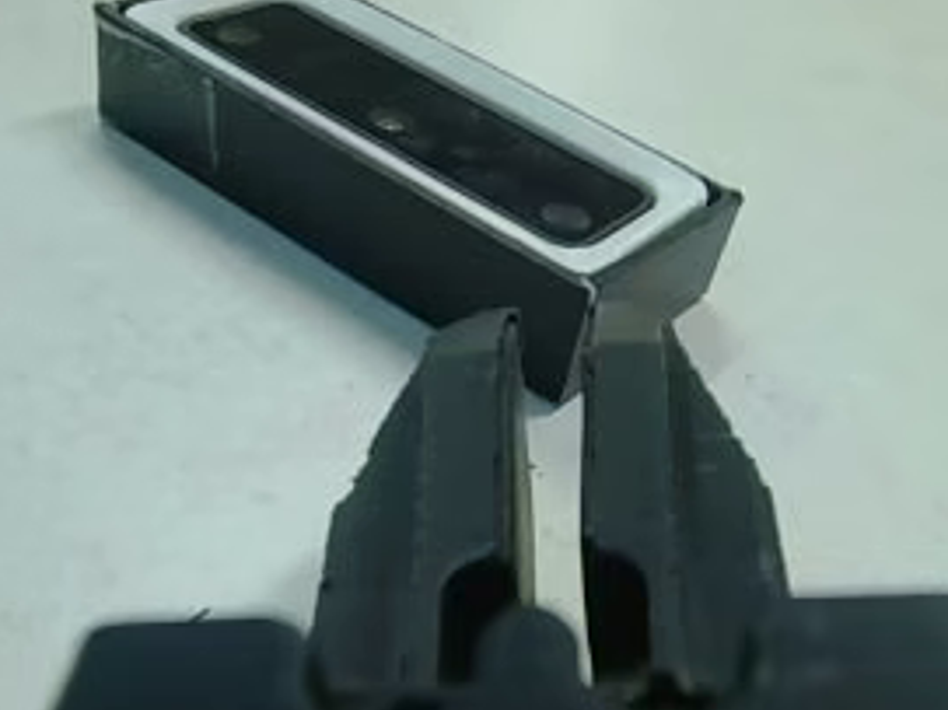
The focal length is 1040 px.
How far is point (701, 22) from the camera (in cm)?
31.2
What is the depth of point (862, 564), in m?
0.14
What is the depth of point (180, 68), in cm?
17.1
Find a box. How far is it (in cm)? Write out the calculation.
Position in the image: (278, 162)
Edge pixels: (95, 10), (677, 315)
Apparent size = √((677 − 95)² + (315 − 10)²) = 657 px
Physical size ≈ 11.2 cm
Depth = focal length × physical size ÷ apparent size = 1040 × 11.2 ÷ 657 = 17.7 cm
